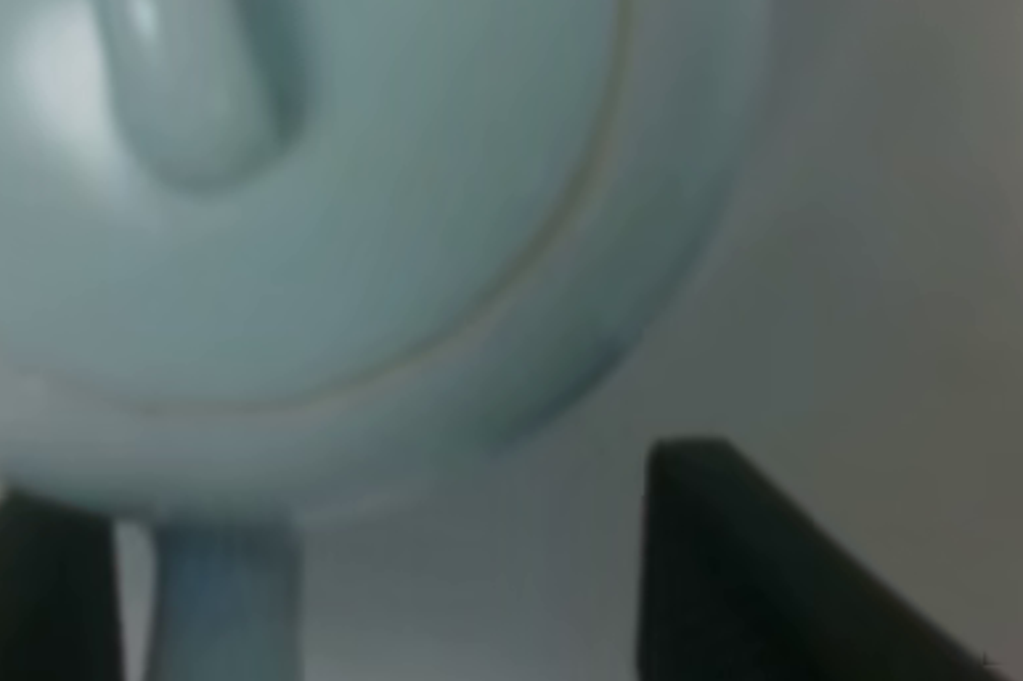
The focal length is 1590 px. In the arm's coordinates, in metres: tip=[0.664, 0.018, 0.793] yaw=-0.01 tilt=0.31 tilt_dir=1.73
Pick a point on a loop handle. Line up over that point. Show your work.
Loop handle: at (221, 645)
Where the gripper would land: (368, 398)
Offset right in the picture ≈ -0.009 m
Offset up in the picture ≈ -0.002 m
Picture right, in the arm's axes = (cos(yaw), sin(yaw)) = (cos(-0.01), sin(-0.01)) = (1.000, -0.010)
Picture up, in the arm's axes = (-sin(yaw), cos(yaw)) = (0.010, 1.000)
Move = offset right × picture right + offset up × picture up = -0.009 × (1.000, -0.010) + (-0.002) × (0.010, 1.000) = (-0.009, -0.002) m
New position = tip + move = (0.664, 0.018) + (-0.009, -0.002) = (0.655, 0.016) m
Distance to move = √((-0.009)² + (-0.002)²) = 0.009 m
Already lined up (within 0.02 m)? 0.009 < 0.02, so yes
